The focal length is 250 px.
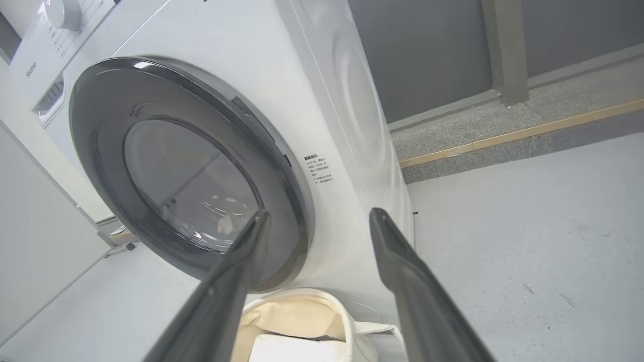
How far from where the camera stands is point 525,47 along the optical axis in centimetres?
95.1

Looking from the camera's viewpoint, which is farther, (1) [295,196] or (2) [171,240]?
(2) [171,240]

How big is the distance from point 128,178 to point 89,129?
120 millimetres

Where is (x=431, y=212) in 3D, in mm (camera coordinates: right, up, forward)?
(386, -114, 855)

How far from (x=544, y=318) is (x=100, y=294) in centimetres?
207.3

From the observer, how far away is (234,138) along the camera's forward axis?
0.34 meters

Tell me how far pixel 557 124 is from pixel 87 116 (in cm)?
126.2

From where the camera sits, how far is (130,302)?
1.22 metres

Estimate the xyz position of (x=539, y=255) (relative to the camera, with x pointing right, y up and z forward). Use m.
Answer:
(0.527, -0.182, 0.578)

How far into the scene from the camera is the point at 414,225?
2.750ft

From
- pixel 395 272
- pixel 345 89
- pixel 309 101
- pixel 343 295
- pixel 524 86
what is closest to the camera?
pixel 395 272

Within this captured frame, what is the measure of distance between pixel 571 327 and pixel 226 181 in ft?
2.37

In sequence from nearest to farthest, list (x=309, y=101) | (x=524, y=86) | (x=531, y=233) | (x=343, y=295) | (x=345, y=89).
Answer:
(x=309, y=101) → (x=345, y=89) → (x=343, y=295) → (x=531, y=233) → (x=524, y=86)

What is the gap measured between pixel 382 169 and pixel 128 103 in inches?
19.22

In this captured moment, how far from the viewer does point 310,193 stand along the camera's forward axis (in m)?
0.39

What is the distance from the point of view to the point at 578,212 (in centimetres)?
62.3

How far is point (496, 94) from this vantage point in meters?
1.05

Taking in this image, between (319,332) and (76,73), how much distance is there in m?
0.68

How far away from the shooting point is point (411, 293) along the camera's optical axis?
0.248 feet

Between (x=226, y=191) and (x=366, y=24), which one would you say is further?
(x=366, y=24)

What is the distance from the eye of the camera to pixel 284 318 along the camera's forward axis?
1.817 ft

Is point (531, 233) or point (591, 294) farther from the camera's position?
point (531, 233)

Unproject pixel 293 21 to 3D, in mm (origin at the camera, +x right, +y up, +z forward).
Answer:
(-33, 193, 300)
